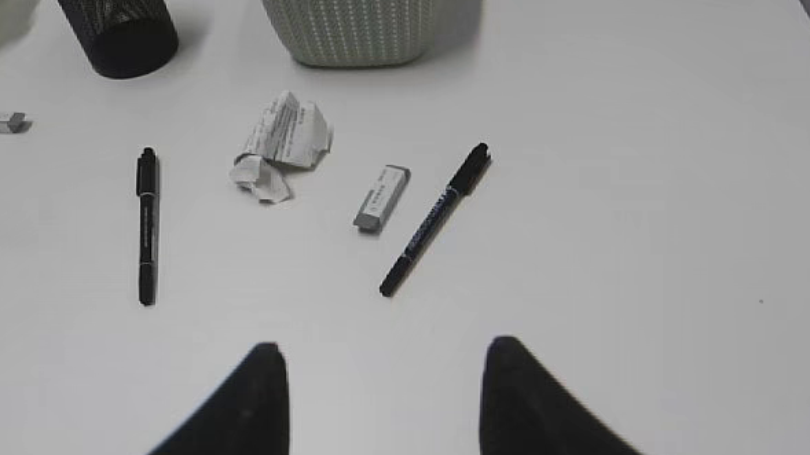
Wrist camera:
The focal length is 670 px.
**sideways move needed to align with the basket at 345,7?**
left: 0.8 inches

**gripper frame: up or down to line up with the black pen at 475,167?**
down

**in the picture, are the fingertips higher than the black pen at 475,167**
no

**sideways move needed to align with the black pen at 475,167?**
right: 2.6 inches

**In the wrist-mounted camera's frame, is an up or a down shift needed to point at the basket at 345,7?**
up

